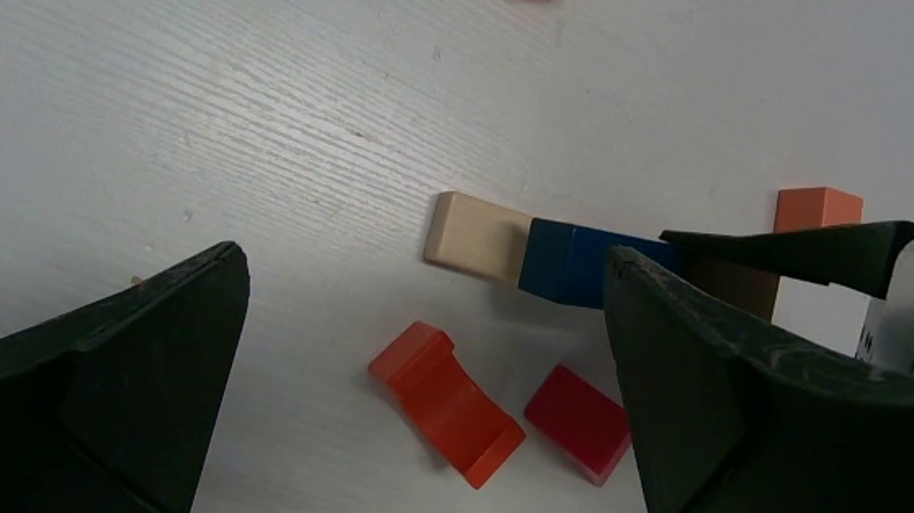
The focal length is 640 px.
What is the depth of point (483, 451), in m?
0.253
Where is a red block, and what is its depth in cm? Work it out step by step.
Location: (568, 410)
Edge pixels: (537, 392), (620, 455)
Span in pixels = √((620 − 537)² + (455 − 392)²) = 104 px
Real span ≈ 4.4 cm
Depth = focal length × real span / span in pixels = 640 × 4.4 / 104 = 27.1 cm
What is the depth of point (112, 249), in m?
0.234
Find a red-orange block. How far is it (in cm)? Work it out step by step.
Location: (466, 427)
Edge pixels: (398, 340), (501, 465)
Span in pixels = √((501 − 398)² + (465 − 340)²) = 162 px
Real span ≈ 6.4 cm
Depth = focal length × real span / span in pixels = 640 × 6.4 / 162 = 25.3 cm
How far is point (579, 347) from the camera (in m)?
0.305
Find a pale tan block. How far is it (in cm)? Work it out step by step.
Location: (478, 237)
Edge pixels: (469, 271), (487, 204)
Span in pixels = √((487 − 469)² + (271 − 204)²) = 69 px
Real span ≈ 3.0 cm
Depth = focal length × real span / span in pixels = 640 × 3.0 / 69 = 27.8 cm
